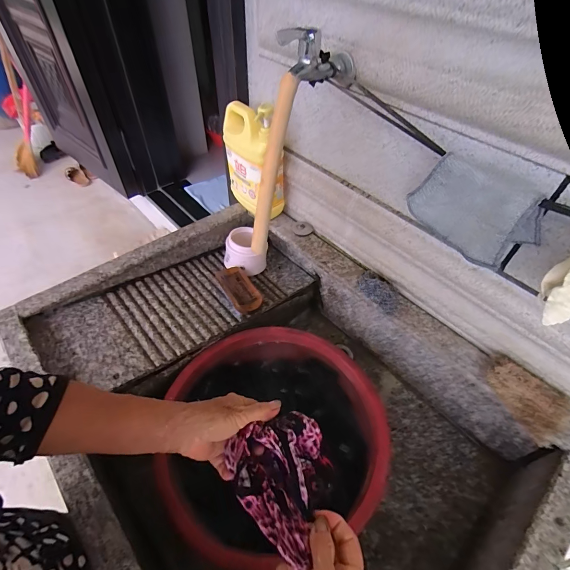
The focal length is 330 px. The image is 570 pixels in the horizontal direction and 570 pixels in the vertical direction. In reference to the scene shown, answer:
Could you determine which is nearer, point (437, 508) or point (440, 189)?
point (440, 189)

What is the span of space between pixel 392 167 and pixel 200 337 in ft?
1.488

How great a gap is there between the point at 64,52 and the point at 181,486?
5.094 ft

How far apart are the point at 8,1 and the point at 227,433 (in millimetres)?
1822

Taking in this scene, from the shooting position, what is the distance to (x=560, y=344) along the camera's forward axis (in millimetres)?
445

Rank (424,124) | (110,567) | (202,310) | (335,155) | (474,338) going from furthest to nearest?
(202,310), (335,155), (474,338), (424,124), (110,567)

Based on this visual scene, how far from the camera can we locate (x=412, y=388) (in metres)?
0.729

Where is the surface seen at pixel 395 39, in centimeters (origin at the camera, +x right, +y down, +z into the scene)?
(14.0, -31.1, 41.8)

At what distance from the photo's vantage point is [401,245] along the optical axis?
57.1 centimetres

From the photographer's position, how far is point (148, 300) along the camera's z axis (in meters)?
0.671

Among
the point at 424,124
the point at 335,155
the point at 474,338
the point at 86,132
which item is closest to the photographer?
the point at 424,124

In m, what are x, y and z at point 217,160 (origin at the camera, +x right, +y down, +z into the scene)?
(-0.380, -0.700, 1.845)

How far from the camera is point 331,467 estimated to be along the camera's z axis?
1.741ft

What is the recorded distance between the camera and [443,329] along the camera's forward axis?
58.6cm

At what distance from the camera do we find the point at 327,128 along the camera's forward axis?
0.597m

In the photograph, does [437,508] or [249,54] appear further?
[249,54]

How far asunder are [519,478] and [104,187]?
242.0 cm

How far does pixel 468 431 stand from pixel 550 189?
19.72 inches

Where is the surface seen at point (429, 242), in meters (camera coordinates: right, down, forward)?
(0.234, -0.069, 0.534)

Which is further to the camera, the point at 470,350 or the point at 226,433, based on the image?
the point at 470,350

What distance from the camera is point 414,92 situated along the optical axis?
1.404 ft

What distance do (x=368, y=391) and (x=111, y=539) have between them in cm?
42.5

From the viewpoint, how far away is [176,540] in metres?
0.536
